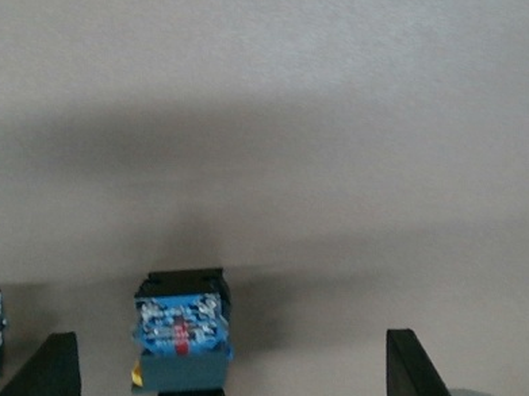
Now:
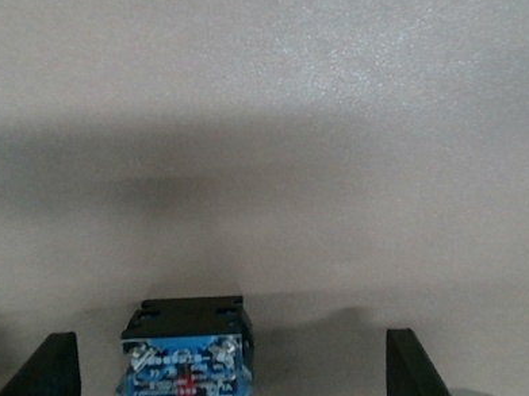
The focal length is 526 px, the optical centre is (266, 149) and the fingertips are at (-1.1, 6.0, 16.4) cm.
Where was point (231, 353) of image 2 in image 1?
[213, 308]
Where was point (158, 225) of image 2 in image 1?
[165, 202]
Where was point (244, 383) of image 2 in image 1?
[222, 328]
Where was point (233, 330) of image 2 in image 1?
[214, 292]
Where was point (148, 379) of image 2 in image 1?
[154, 326]
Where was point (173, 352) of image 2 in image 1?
[171, 307]
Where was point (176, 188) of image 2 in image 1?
[178, 172]
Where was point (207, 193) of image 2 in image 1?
[207, 174]
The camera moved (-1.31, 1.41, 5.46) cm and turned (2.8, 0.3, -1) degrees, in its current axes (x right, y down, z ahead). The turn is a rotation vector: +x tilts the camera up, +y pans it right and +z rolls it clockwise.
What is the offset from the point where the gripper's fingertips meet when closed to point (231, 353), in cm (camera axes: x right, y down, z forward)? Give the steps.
In image 1: (213, 308)
Lens distortion: small
Corrected for the turn = (213, 308) rotated by (-2.8, -0.3, 1) degrees = (206, 336)
Shift in x = 206 - 231 = -25 px
Pixels from centre = 206 - 266 = -60 px
Depth = (focal length * move right - pixels from centre * move ahead) / shift = (526 * (-1.31) - (-60) * 5.46) / (-25) = (-689.06 - (-327.6)) / (-25) = -361.46 / (-25) = 14.5 cm
Right of the camera = (x - centre x) * depth / focal length = (231 - 266) * 14.5 / 526 = -1.0 cm
Down from the camera = (y - centre y) * depth / focal length = (353 - 149) * 14.5 / 526 = 5.6 cm
From the fingertips = (right, down, depth) - fingertips = (-1.0, 5.6, 14.5) - (-1.1, 6.0, 16.4) = (0.1, -0.4, -1.9) cm
Between the fingers? yes
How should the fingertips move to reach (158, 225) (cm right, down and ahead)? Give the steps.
In image 1: (165, 202)
Lens distortion: too large to triangulate
Depth by eye: about 16.6 cm
Right of the camera = (x - centre x) * depth / focal length = (158 - 266) * 16.6 / 526 = -3.4 cm
Down from the camera = (y - centre y) * depth / focal length = (225 - 149) * 16.6 / 526 = 2.4 cm
From the fingertips = (right, down, depth) - fingertips = (-3.4, 2.4, 16.6) - (-1.1, 6.0, 16.4) = (-2.3, -3.6, 0.2) cm
Between the fingers? no
